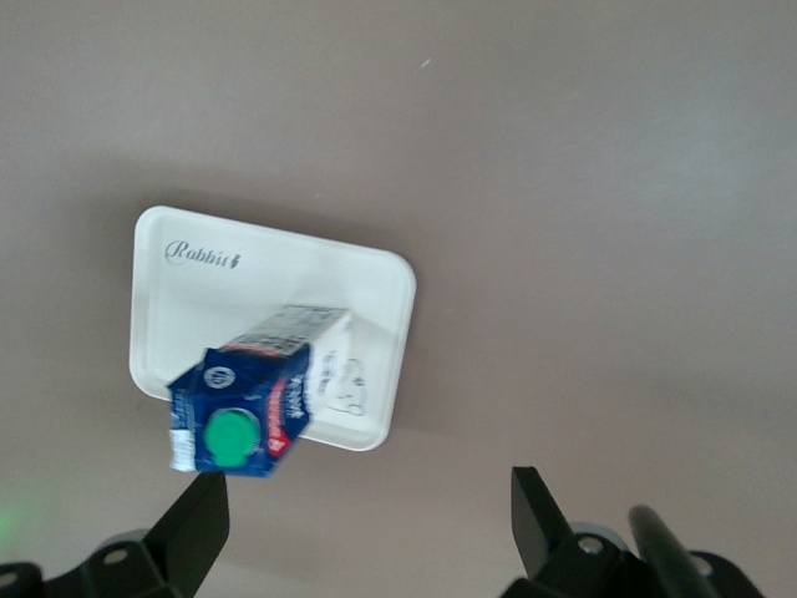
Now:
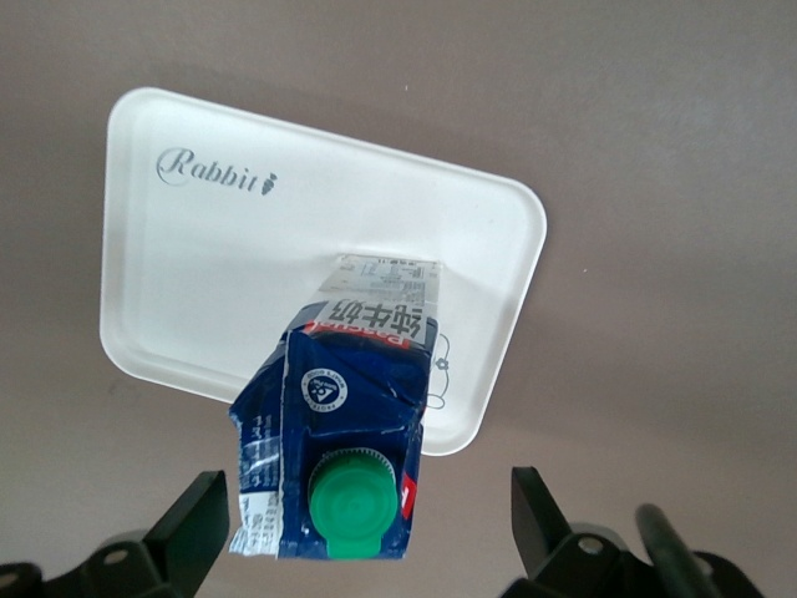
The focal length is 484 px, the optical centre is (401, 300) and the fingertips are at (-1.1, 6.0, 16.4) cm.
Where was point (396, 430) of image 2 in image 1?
[255, 398]
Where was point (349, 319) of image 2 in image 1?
[250, 343]
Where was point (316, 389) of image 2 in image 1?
[215, 376]
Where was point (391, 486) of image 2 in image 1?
[251, 428]
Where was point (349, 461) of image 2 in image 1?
[228, 413]
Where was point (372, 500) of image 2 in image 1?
[239, 434]
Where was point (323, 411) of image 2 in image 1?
[217, 388]
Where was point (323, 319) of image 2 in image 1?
[234, 343]
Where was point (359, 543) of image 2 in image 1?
[231, 457]
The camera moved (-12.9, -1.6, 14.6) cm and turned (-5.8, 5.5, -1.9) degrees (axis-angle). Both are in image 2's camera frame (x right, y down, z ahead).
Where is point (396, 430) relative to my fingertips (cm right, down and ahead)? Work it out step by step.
Match in image 1: (255, 398)
Lens distortion: small
With the camera's turn undone = (255, 398) rotated by (5.8, -5.5, 1.9) degrees = (203, 345)
Parallax in x = 203 − 396 = -193 px
Pixels from centre = 203 − 401 = -198 px
Depth = (focal length × move right − pixels from centre × move ahead) / parallax = (484 × (-12.9) − (-198) × 14.6) / (-193) = (-6243.6 − (-2890.8)) / (-193) = -3352.8 / (-193) = 17.4 cm
Right of the camera = (x − centre x) × depth / focal length = (396 − 401) × 17.4 / 484 = -0.2 cm
Down from the camera = (y − centre y) × depth / focal length = (430 − 300) × 17.4 / 484 = 4.7 cm
From the fingertips = (right, down, depth) − fingertips = (-0.2, 4.7, 17.4) − (-1.1, 6.0, 16.4) = (0.9, -1.3, 1.0) cm
If I closed now, would that point be between the fingertips? maybe
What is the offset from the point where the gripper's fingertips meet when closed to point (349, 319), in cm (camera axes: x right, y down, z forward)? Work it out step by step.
Match in image 1: (250, 343)
Lens distortion: small
With the camera's turn undone = (250, 343) rotated by (5.8, -5.5, 1.9) degrees = (197, 289)
Parallax in x = 197 − 349 = -152 px
Pixels from centre = 197 − 401 = -204 px
Depth = (focal length × move right − pixels from centre × move ahead) / parallax = (484 × (-12.9) − (-204) × 14.6) / (-152) = (-6243.6 − (-2978.4)) / (-152) = -3265.2 / (-152) = 21.5 cm
Right of the camera = (x − centre x) × depth / focal length = (349 − 401) × 21.5 / 484 = -2.3 cm
Down from the camera = (y − centre y) × depth / focal length = (319 − 300) × 21.5 / 484 = 0.8 cm
From the fingertips = (right, down, depth) − fingertips = (-2.3, 0.8, 21.5) − (-1.1, 6.0, 16.4) = (-1.2, -5.2, 5.1) cm
If I closed now, would that point be between the fingertips? no
